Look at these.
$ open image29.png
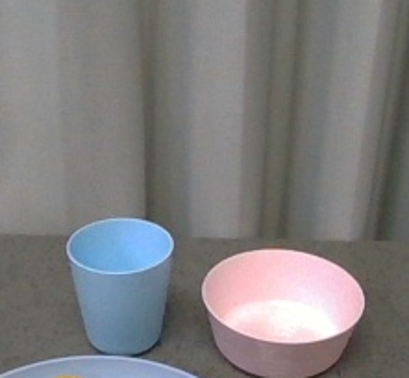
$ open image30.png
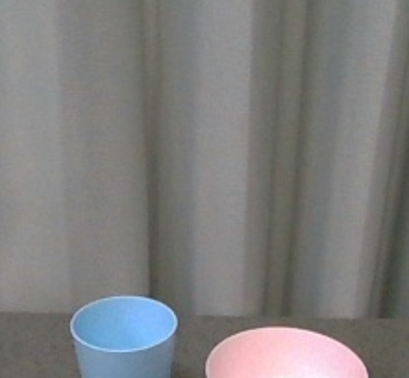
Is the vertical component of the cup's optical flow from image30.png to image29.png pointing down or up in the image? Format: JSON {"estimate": "up"}
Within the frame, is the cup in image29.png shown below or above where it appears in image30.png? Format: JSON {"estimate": "above"}
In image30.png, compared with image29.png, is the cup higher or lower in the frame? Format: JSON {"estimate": "lower"}
